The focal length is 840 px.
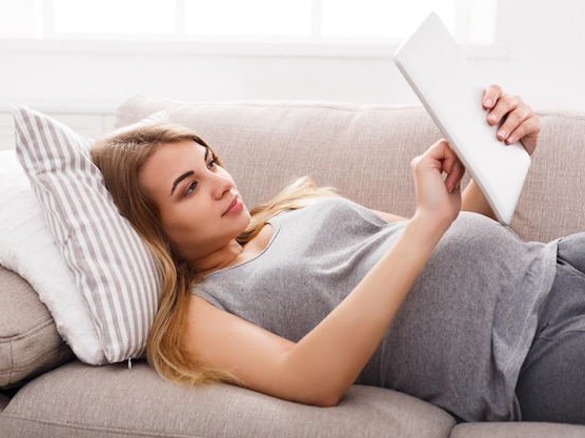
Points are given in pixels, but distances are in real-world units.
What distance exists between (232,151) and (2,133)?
3.79ft

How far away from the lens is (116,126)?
6.83ft

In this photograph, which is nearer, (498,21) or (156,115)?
(156,115)

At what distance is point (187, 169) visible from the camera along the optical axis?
1540mm

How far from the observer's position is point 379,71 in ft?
8.80

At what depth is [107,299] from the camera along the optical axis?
1417 millimetres

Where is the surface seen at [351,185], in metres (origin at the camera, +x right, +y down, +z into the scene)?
(0.13, -0.07, 1.84)

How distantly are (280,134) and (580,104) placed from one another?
1.15 metres

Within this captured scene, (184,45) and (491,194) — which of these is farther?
(184,45)

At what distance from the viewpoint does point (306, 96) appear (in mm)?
2718

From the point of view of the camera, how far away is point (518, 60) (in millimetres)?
2609

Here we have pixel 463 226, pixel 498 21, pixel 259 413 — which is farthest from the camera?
pixel 498 21

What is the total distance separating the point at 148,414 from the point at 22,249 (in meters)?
0.43

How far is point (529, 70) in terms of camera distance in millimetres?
2608

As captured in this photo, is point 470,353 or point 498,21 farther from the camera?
point 498,21

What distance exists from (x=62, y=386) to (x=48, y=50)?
1.68m

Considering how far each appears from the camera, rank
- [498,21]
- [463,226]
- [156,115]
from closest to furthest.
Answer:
[463,226] → [156,115] → [498,21]

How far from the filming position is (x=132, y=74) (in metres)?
2.75

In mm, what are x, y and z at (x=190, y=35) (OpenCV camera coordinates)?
(-351, -636, 2908)

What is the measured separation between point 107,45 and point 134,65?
0.11 m

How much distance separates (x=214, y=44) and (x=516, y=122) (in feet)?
4.84

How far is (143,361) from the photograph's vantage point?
1.49 m

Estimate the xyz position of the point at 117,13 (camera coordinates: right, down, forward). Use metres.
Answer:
(-0.62, -0.73, 2.98)
